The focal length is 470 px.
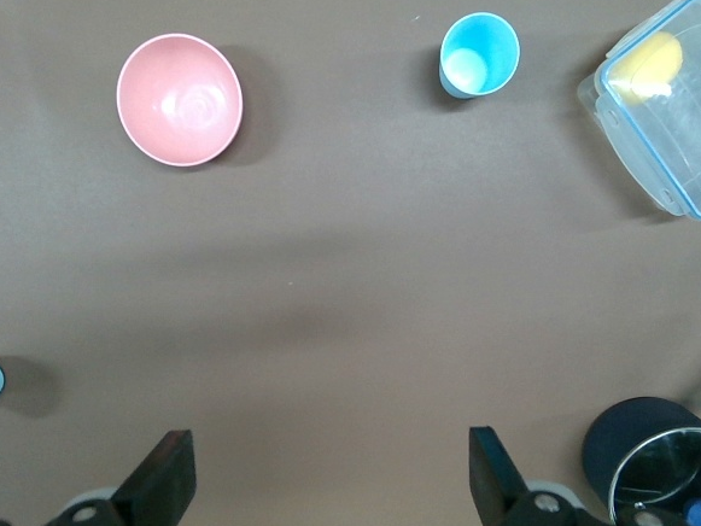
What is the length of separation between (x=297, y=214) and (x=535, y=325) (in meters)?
0.323

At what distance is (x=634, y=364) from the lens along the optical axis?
574mm

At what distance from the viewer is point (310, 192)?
0.558 meters

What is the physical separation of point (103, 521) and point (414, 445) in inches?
21.97

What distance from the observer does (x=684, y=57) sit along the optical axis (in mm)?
454

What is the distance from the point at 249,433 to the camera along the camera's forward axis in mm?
619

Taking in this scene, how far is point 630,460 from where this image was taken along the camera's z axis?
50.8cm

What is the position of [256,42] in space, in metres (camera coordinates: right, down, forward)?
(-0.107, -0.250, 0.531)

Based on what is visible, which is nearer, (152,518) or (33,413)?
(152,518)

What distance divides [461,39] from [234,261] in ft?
1.190

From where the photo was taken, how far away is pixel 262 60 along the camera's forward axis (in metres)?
0.534

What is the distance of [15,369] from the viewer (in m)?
0.621

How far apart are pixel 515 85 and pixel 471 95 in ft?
0.293

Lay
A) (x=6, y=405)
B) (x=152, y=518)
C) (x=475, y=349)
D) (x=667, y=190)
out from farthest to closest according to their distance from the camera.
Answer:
1. (x=6, y=405)
2. (x=475, y=349)
3. (x=667, y=190)
4. (x=152, y=518)

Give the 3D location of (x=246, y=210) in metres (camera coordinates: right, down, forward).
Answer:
(-0.124, -0.063, 0.566)

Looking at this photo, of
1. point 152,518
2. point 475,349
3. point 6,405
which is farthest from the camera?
point 6,405

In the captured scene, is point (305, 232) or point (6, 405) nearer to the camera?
point (305, 232)

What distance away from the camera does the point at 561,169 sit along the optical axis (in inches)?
21.11

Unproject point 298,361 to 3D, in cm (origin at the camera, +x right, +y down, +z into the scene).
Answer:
(-6.6, 12.5, 59.7)

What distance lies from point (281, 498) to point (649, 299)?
0.543 meters

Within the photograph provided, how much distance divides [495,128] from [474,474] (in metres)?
0.467

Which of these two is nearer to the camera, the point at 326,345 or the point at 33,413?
the point at 326,345

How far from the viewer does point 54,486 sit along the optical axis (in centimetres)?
65.0
